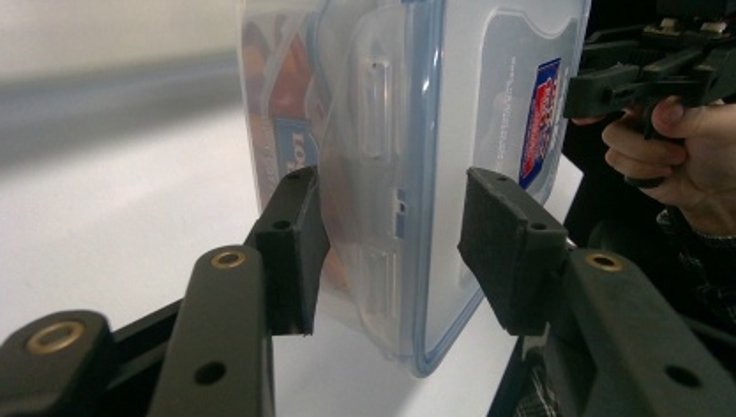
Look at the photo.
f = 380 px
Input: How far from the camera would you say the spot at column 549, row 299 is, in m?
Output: 0.083 m
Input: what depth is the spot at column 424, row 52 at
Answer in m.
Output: 0.092 m
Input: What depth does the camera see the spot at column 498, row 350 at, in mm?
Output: 272 mm
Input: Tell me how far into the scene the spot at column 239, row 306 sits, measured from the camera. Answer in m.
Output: 0.065 m
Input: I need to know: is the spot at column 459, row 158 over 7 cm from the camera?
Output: yep
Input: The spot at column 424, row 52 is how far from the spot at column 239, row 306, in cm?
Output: 7.0 cm
